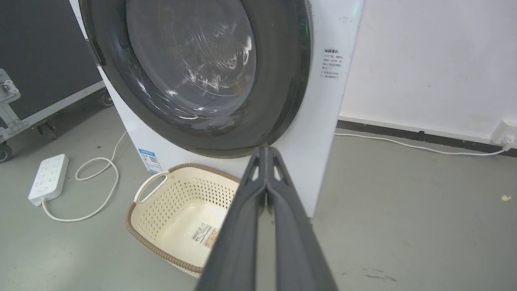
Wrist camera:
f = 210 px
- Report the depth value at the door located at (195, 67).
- About 48.0 cm.
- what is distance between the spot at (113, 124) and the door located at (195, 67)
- Around 90.7 cm.
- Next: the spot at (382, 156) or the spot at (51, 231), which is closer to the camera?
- The spot at (51, 231), I think.
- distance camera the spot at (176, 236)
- Somewhere near 60.8 cm.
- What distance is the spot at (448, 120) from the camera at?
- Roughly 80.8 cm.
